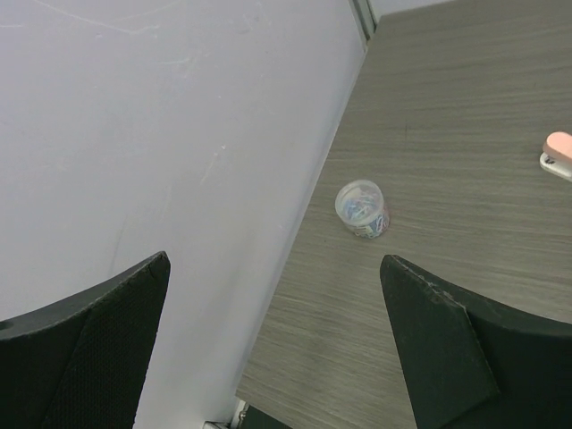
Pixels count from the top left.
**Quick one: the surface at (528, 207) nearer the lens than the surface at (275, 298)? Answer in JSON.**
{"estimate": true}

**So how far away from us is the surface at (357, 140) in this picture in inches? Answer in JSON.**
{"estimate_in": 21.4}

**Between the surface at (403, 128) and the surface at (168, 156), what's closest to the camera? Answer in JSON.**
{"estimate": "surface at (168, 156)"}

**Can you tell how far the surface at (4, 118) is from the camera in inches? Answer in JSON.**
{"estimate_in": 9.7}

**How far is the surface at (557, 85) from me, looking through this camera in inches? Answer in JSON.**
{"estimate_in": 16.9}

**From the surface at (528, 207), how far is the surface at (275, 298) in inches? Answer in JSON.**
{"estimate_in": 12.6}

